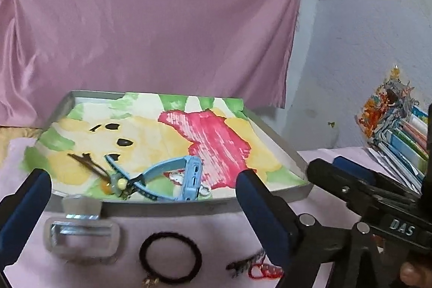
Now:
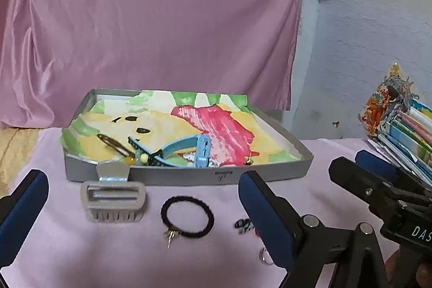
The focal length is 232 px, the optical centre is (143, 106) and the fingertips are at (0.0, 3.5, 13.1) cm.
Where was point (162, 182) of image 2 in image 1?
[142, 214]
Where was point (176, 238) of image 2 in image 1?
[155, 287]
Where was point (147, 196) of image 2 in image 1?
[123, 235]
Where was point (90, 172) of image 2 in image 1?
[56, 205]
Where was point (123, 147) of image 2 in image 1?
[99, 166]
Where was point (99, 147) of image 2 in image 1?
[72, 166]
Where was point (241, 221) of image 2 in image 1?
[234, 264]
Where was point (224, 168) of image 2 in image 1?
[216, 198]
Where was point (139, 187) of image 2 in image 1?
[112, 227]
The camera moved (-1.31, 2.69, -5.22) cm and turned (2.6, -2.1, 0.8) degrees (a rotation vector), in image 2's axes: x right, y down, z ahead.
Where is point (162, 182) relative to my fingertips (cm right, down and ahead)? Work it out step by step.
In image 1: (142, 214)
Lens distortion: too large to triangulate
Depth by eye ≈ 25.4 cm
Right of the camera ≈ 2.1 cm
Down from the camera ≈ 8.7 cm
From the fingertips = (right, down, depth) − fingertips = (2.1, 8.7, 25.4) − (0.0, 3.5, 13.1) = (2.1, 5.2, 12.3) cm
Between the fingers? no
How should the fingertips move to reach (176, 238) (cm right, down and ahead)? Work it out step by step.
In image 1: (155, 287)
Lens distortion: too large to triangulate
Depth by eye ≈ 19.1 cm
Right of the camera ≈ 3.0 cm
Down from the camera ≈ 12.5 cm
From the fingertips = (right, down, depth) − fingertips = (3.0, 12.5, 19.1) − (0.0, 3.5, 13.1) = (3.0, 9.0, 6.0) cm
Between the fingers? no
